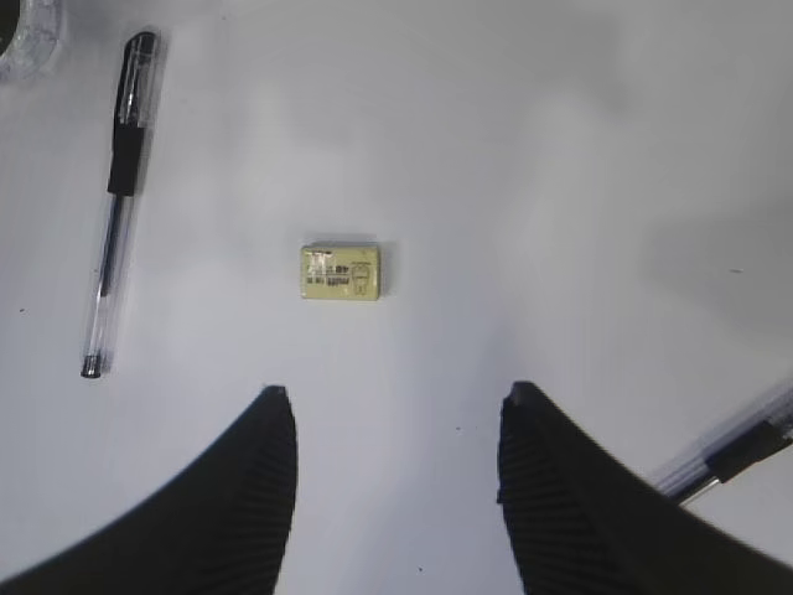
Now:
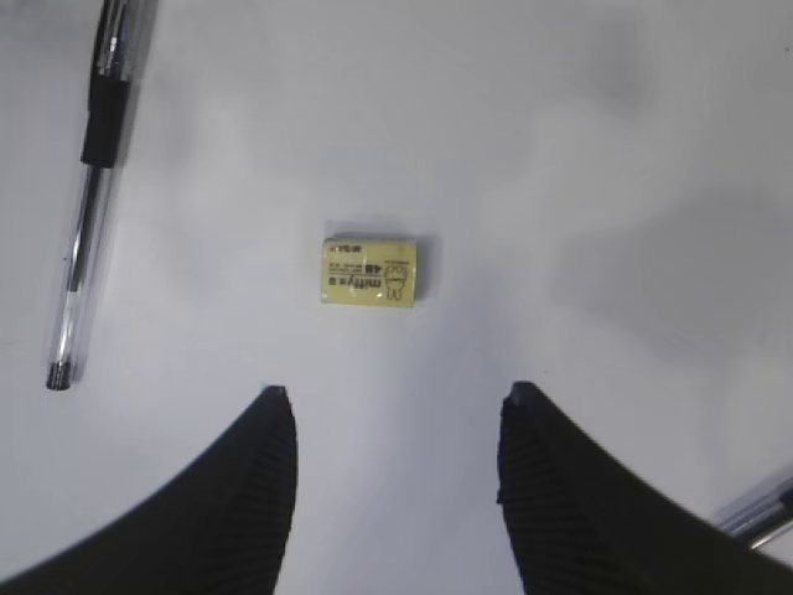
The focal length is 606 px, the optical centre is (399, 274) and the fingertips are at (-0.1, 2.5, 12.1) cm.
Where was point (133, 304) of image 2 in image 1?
[151, 306]
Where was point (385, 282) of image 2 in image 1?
[352, 279]
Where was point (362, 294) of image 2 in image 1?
[334, 290]
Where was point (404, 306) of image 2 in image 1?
[369, 300]
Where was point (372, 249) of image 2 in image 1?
[340, 253]
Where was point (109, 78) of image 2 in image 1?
[128, 126]
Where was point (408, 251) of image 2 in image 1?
[370, 253]
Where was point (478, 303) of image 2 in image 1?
[433, 296]
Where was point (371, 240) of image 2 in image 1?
[340, 246]
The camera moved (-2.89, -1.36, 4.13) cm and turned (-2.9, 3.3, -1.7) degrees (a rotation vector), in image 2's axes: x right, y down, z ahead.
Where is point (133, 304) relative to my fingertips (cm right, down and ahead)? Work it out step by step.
Match in image 1: (151, 306)
Lens distortion: small
Without the rotation = (151, 306) rotated by (2.9, -3.3, 1.7) degrees = (109, 268)
Shift in y = 268 − 304 = -36 px
Pixels from centre = 268 − 274 = -6 px
Depth = (focal length × move down − pixels from centre × move ahead) ÷ shift = (606 × (-1.36) − (-6) × 4.13) ÷ (-36) = (-824.16 − (-24.78)) ÷ (-36) = -799.38 ÷ (-36) = 22.2 cm
Right of the camera = (x − centre x) × depth ÷ focal length = (133 − 399) × 22.2 ÷ 606 = -9.7 cm
Down from the camera = (y − centre y) × depth ÷ focal length = (304 − 274) × 22.2 ÷ 606 = 1.1 cm
From the fingertips = (right, down, depth) − fingertips = (-9.7, 1.1, 22.2) − (-0.1, 2.5, 12.1) = (-9.6, -1.4, 10.1) cm
Between the fingers? no
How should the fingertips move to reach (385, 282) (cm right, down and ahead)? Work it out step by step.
Match in image 1: (352, 279)
Lens distortion: small
Without the rotation = (352, 279) rotated by (2.9, -3.3, 1.7) degrees = (317, 246)
Shift in x = 317 − 385 = -68 px
Pixels from centre = 317 − 399 = -82 px
Depth = (focal length × move right − pixels from centre × move ahead) ÷ shift = (606 × (-2.89) − (-82) × 4.13) ÷ (-68) = (-1751.34 − (-338.66)) ÷ (-68) = -1412.68 ÷ (-68) = 20.8 cm
Right of the camera = (x − centre x) × depth ÷ focal length = (385 − 399) × 20.8 ÷ 606 = -0.5 cm
Down from the camera = (y − centre y) × depth ÷ focal length = (282 − 274) × 20.8 ÷ 606 = 0.3 cm
From the fingertips = (right, down, depth) − fingertips = (-0.5, 0.3, 20.8) − (-0.1, 2.5, 12.1) = (-0.4, -2.2, 8.7) cm
Between the fingers? no
